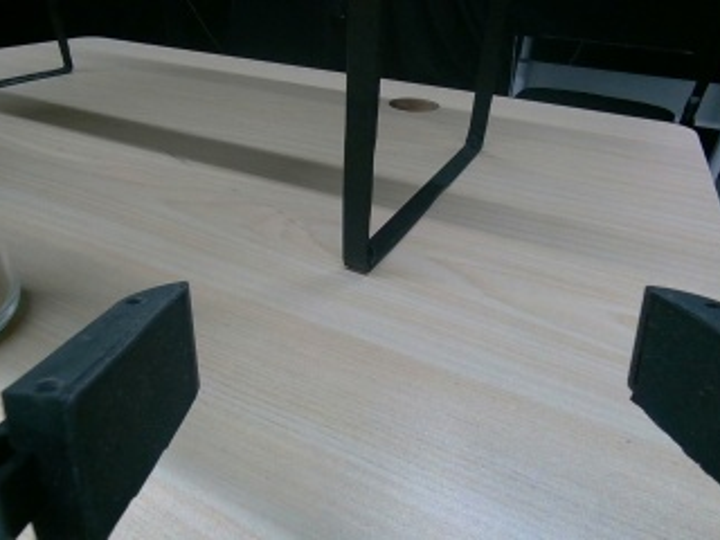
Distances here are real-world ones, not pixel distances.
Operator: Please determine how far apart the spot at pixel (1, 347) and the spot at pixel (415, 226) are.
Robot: 14.9 centimetres
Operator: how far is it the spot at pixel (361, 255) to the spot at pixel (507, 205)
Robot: 9.5 centimetres
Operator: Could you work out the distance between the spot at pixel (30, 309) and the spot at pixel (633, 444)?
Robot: 17.6 centimetres
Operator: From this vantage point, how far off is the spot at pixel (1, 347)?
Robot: 13.8 centimetres
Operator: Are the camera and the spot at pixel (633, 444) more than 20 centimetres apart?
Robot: no
